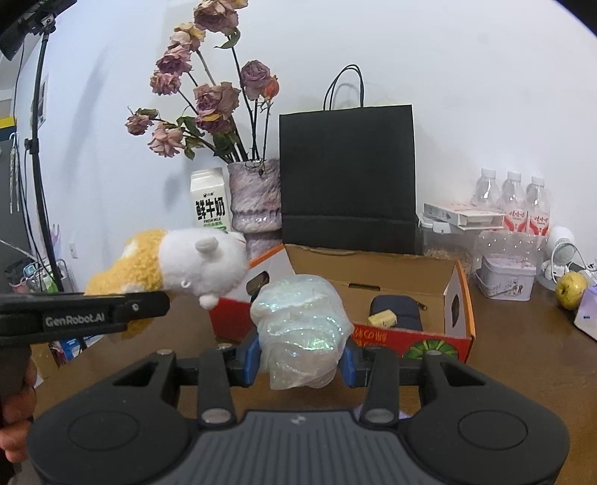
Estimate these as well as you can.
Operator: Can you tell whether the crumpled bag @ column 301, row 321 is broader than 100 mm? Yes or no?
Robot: no
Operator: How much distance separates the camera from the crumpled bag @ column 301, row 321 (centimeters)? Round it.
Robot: roughly 12 cm
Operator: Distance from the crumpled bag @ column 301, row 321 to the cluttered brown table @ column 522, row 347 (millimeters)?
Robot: roughly 350 mm
